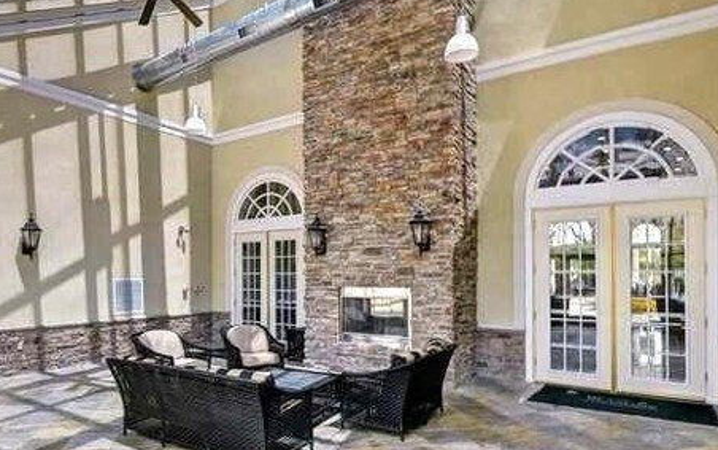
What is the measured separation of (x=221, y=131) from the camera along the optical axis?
1064 cm

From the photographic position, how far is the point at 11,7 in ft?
24.3

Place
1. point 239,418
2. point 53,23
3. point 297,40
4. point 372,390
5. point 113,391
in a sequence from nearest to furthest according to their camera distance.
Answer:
point 239,418, point 372,390, point 113,391, point 53,23, point 297,40

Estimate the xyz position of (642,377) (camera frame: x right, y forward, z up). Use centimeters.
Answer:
(319, 684, -174)

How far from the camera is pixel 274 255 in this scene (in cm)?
988

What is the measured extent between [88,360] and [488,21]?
745 cm

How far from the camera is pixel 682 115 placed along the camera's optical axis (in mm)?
6684

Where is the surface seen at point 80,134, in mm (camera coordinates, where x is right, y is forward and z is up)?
(-4220, 8387, 1373)

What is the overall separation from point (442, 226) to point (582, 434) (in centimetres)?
289

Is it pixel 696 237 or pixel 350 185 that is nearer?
pixel 696 237

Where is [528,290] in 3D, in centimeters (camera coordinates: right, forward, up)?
(211, 749, -83)

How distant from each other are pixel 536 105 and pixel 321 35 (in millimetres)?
3139

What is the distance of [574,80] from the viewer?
24.1ft

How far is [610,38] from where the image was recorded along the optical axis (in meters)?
7.09

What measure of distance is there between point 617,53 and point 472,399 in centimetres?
431

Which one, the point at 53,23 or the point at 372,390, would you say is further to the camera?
the point at 53,23

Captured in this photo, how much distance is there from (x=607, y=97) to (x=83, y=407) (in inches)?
271

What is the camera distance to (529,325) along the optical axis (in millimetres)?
7458

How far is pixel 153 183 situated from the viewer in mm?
9513

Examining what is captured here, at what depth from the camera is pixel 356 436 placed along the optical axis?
5.08 metres

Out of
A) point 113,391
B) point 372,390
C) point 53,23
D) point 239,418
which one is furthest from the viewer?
point 53,23

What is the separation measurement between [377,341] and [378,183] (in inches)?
83.6
